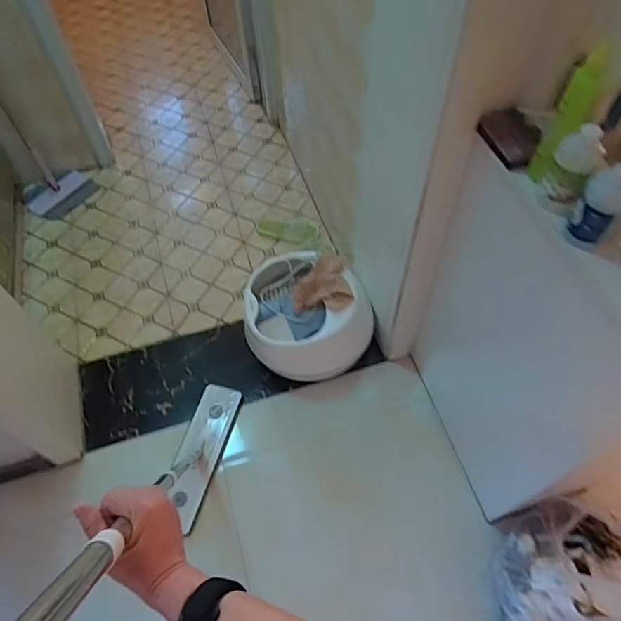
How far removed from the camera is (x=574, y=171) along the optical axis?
2.125 ft

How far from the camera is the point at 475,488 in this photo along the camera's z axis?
124.9 cm

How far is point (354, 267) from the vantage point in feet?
4.946

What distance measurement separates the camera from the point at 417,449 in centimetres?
135.4

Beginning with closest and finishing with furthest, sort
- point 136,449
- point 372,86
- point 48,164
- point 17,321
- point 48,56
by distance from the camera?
point 372,86 → point 17,321 → point 136,449 → point 48,56 → point 48,164

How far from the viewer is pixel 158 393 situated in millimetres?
1409

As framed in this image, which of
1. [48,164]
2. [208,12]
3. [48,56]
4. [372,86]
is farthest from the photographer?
[208,12]

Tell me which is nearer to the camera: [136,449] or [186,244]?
[136,449]

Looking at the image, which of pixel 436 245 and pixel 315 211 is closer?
pixel 436 245

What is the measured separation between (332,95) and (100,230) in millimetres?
1000

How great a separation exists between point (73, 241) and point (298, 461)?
3.721ft

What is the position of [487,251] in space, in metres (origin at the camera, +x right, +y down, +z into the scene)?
(0.465, -0.155, 1.259)

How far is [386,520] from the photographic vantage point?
1332 mm

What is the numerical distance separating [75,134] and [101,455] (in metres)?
1.226

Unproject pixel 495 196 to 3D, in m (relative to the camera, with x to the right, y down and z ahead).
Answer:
(0.448, -0.276, 1.164)

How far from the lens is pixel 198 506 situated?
48.22 inches

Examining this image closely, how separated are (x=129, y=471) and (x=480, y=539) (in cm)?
92.1

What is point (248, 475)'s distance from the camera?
1.323 m

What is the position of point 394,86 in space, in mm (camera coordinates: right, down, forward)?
(160, -427, 914)

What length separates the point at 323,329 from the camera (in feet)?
4.205

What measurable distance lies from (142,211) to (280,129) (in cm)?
67.5

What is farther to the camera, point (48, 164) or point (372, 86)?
point (48, 164)

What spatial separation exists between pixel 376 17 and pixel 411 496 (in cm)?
115.7
